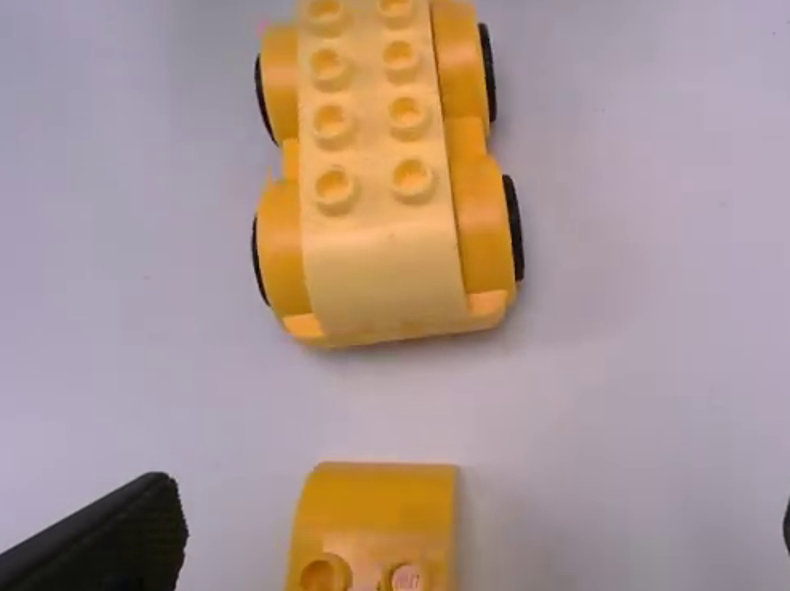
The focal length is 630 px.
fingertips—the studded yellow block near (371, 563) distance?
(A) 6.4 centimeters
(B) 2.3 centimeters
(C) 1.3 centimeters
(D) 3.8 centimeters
D
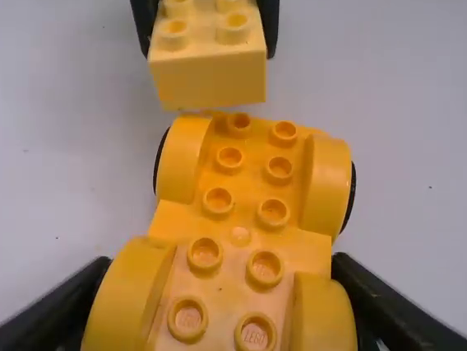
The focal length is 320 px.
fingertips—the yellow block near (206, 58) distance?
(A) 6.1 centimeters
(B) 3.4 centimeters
A
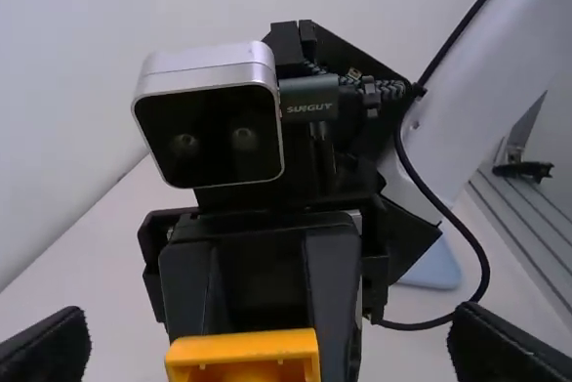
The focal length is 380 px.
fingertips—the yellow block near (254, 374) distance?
1.2 centimeters
